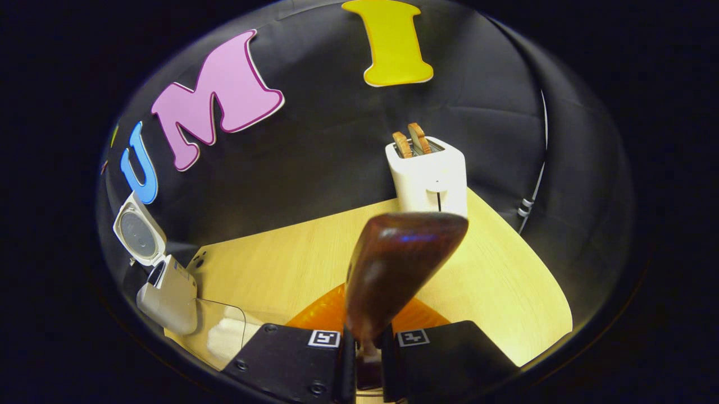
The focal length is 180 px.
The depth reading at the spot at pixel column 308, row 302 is 263 millimetres.
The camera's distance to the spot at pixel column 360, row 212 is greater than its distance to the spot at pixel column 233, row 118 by 215 millimetres.
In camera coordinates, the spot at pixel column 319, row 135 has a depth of 338 millimetres.
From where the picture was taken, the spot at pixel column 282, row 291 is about 297 millimetres away.
